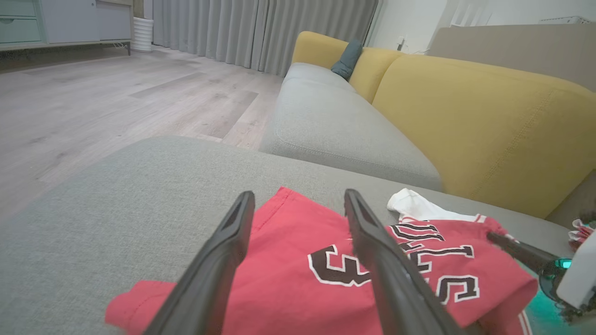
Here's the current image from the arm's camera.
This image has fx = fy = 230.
pixel <279, 214> distance from viewpoint: 28.8 cm.
the yellow backrest @ <488, 125> z-depth: 62.5 cm.
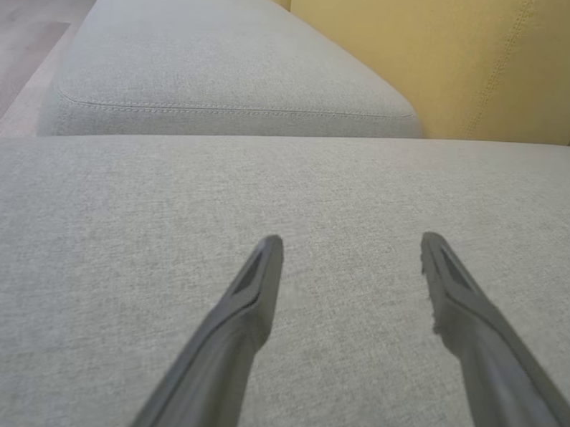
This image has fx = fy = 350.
pixel <57, 21> distance from viewpoint: 191.4 cm.
the yellow backrest @ <464, 34> z-depth: 53.3 cm.
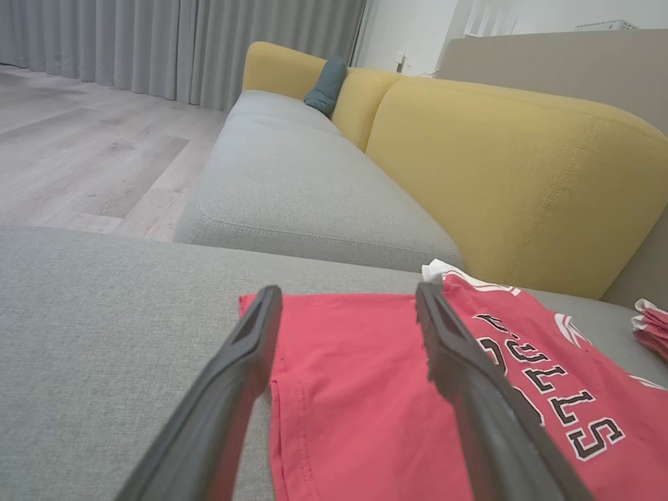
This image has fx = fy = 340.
the garment @ <353, 397> distance from viewpoint: 23.6 cm.
the yellow backrest @ <513, 173> z-depth: 67.2 cm.
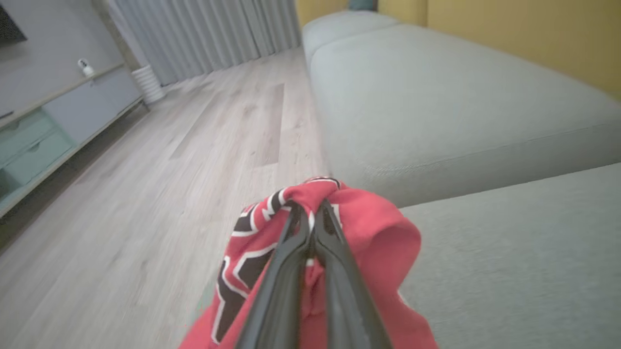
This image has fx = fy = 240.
the wooden floor @ <170, 169> distance from viewpoint: 135.9 cm.
pixel <165, 172> z-depth: 134.6 cm.
